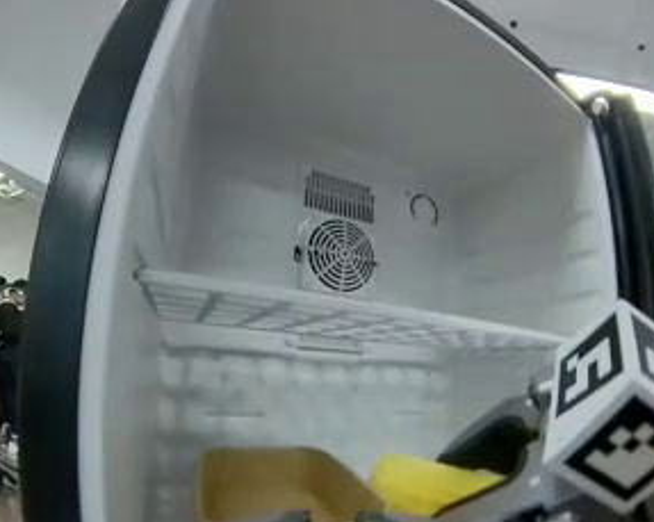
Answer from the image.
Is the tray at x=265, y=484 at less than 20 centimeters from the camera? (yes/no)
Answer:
no
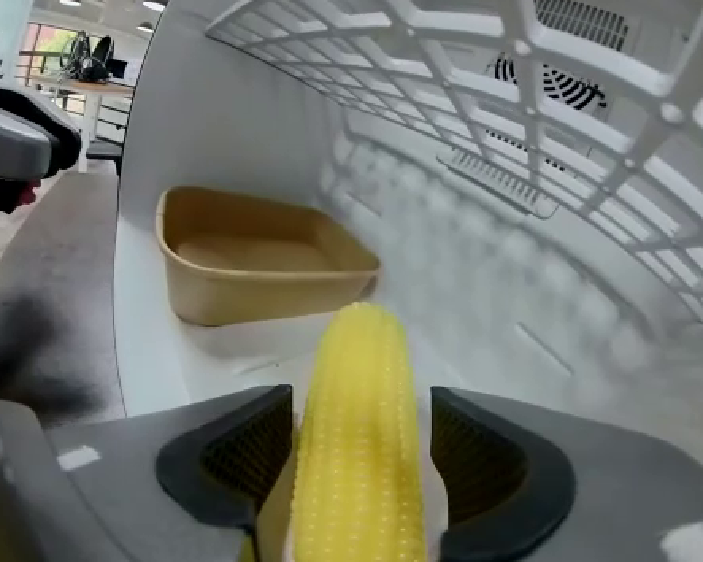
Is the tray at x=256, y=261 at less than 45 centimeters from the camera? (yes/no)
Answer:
yes
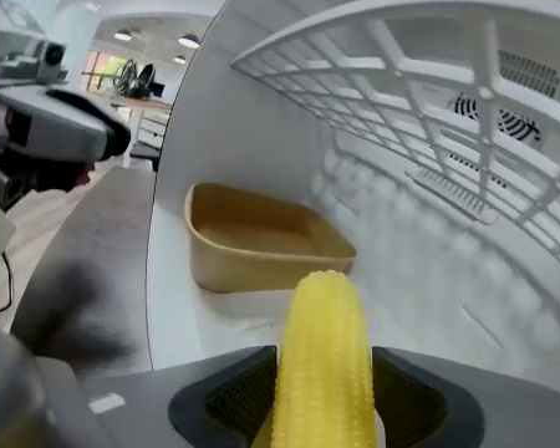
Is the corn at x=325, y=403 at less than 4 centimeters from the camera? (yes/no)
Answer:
no
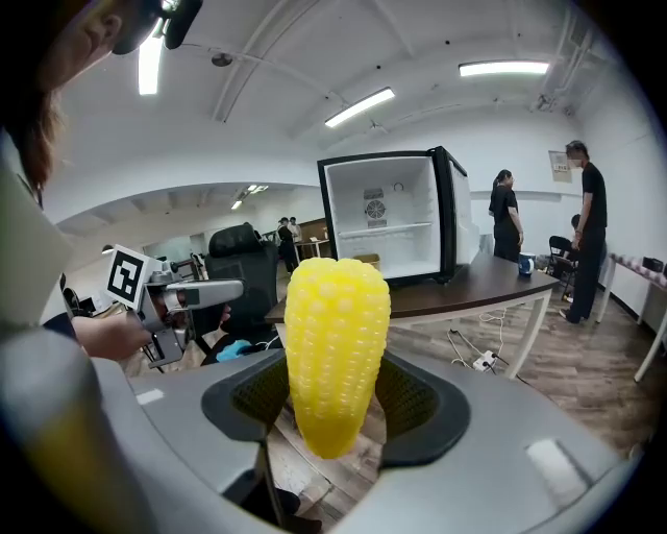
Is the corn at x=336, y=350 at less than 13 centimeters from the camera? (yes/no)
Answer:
yes
